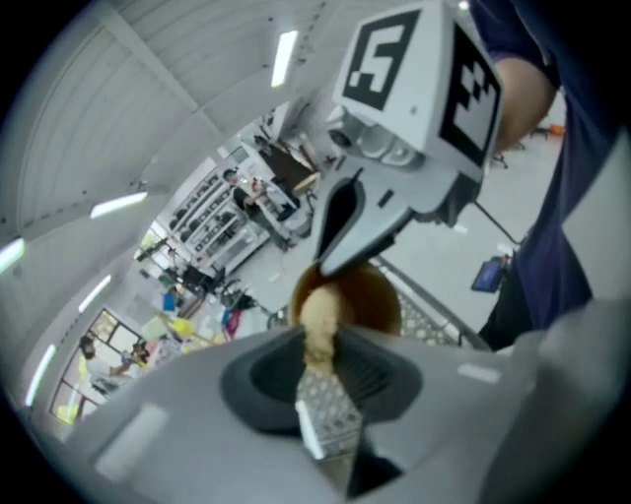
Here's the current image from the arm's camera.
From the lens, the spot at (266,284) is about 86.4 inches away.
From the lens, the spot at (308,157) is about 182.1 inches away.
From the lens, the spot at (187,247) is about 113.7 inches away.
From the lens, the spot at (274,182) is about 103.4 inches away.
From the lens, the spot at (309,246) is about 88.7 inches away.
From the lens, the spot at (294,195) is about 109.8 inches away.
